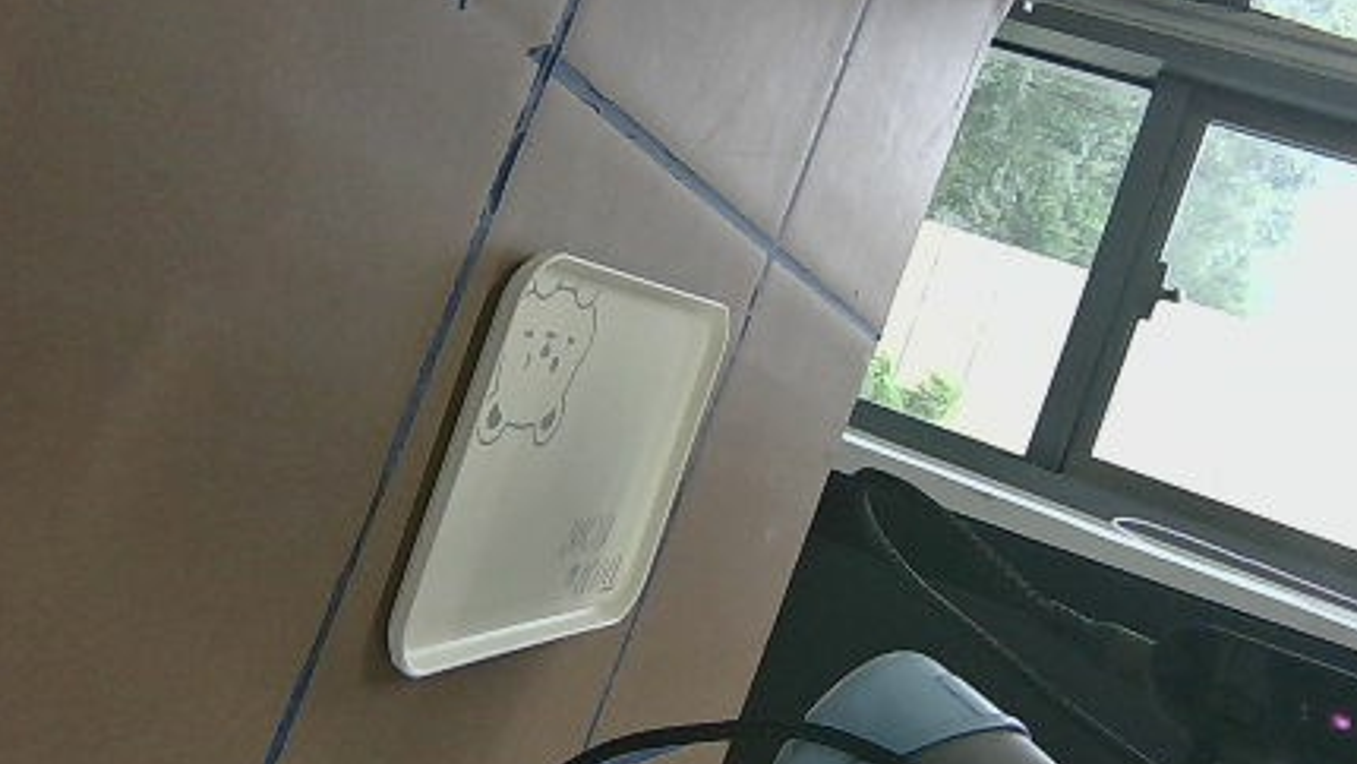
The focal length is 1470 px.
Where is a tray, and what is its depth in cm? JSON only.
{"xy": [598, 364], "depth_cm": 83.6}
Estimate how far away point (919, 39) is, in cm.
123.0
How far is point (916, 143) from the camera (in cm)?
134.1
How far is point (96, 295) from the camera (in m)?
0.46
